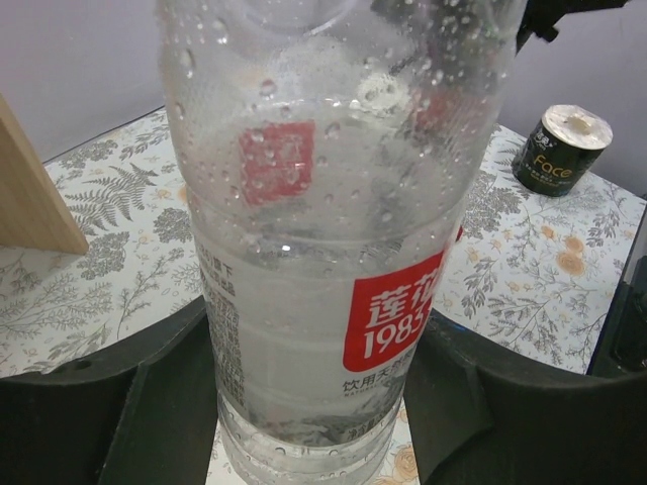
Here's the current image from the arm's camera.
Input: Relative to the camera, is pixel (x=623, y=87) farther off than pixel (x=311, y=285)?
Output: Yes.
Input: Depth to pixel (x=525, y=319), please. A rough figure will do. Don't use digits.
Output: Forty-nine centimetres.
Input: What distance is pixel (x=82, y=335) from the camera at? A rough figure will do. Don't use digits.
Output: Forty-one centimetres.
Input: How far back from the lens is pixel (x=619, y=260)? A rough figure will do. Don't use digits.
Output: Fifty-six centimetres.
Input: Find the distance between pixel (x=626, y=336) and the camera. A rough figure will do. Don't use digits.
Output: Forty-eight centimetres.
